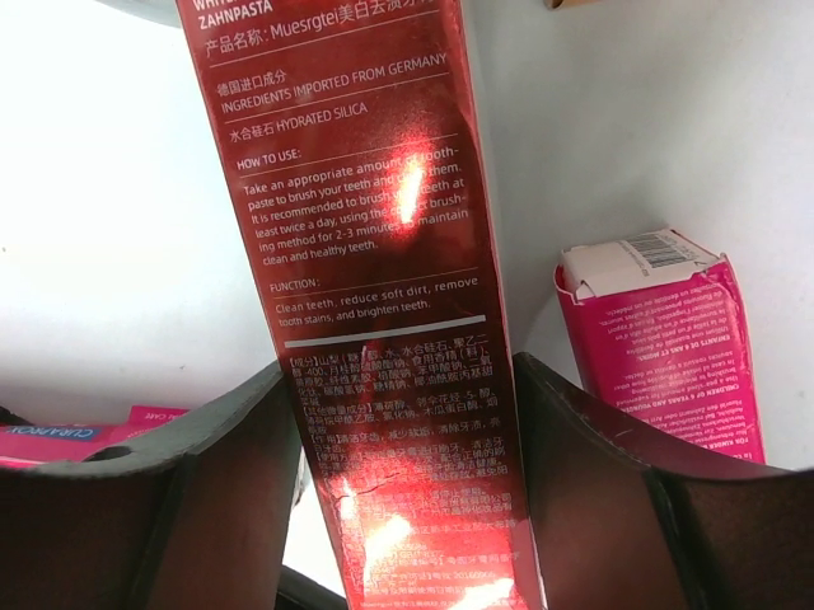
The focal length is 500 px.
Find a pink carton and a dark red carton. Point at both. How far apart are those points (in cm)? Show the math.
Pink carton: pixel (662, 343), depth ≈ 11.8 cm
Dark red carton: pixel (382, 318), depth ≈ 10.8 cm
Gap in the image plane ≈ 6.6 cm
Depth gap = 11.8 - 10.8 = 1.0 cm
Straight-line distance = √(gap in the image plane² + depth gap²) = √(6.6² + 1.0²) = 6.7 cm
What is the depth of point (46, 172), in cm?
15.6
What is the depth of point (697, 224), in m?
0.137
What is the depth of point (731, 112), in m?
0.127
